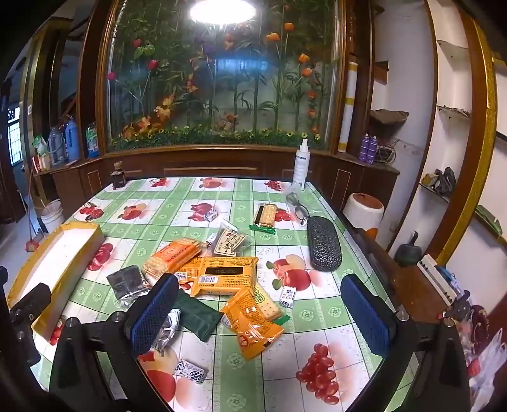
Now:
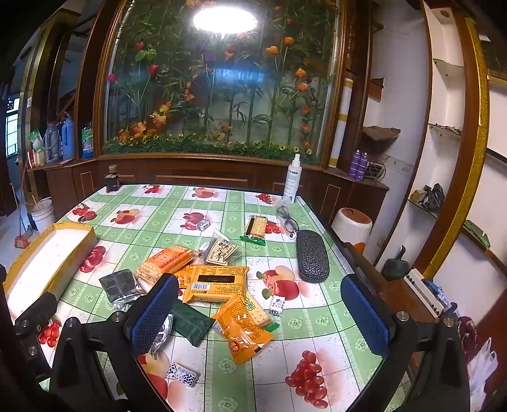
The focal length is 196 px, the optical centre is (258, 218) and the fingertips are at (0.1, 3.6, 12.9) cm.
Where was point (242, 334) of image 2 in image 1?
[250, 328]
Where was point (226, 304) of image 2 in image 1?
[234, 297]
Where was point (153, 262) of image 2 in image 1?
[160, 256]
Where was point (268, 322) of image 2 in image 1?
[278, 314]
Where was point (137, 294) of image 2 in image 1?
[143, 290]
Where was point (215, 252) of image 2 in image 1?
[223, 243]
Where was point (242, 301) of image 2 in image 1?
[251, 293]
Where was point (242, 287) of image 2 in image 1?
[250, 278]
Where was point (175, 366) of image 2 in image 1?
[182, 363]
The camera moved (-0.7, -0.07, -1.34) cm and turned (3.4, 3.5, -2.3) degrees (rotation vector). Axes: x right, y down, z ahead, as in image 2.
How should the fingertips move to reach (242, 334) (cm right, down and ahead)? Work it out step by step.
Same point in image 1: (250, 328)
Lens distortion: too large to triangulate
Depth by eye ≈ 21.6 cm
Right of the camera ≈ -2.1 cm
Down from the camera ≈ 14.8 cm
Offset = (right, down, depth) − fingertips = (-2.1, 14.8, 21.6) − (0.1, 3.6, 12.9) = (-2.2, 11.2, 8.7) cm
Would closing now pinch that exact spot? no
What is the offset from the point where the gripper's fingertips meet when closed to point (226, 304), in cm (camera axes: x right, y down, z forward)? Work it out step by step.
Same point in image 1: (234, 297)
Lens distortion: small
With the camera's turn undone = (234, 297) rotated by (-3.4, -3.5, 2.3) degrees = (217, 310)
Disparity in x = 217 − 226 = -9 px, too small to triangulate
Depth by eye ≈ 25.7 cm
Right of the camera ≈ -4.7 cm
Down from the camera ≈ 12.3 cm
Offset = (right, down, depth) − fingertips = (-4.7, 12.3, 25.7) − (0.1, 3.6, 12.9) = (-4.8, 8.7, 12.8) cm
Would closing now pinch that exact spot? no
